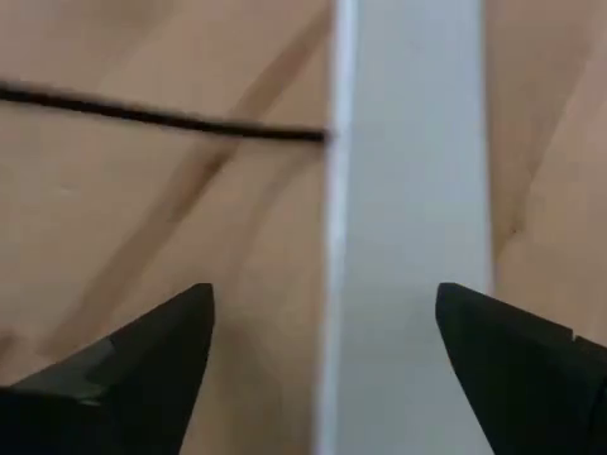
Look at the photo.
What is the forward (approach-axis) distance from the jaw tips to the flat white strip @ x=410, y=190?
That'd be 3 centimeters.
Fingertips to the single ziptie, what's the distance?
Close to 8 centimeters.
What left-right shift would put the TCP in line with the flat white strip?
Looks like 3 centimeters right.
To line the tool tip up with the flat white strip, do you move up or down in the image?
I'd say up.
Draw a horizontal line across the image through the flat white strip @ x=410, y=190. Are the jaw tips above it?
No.
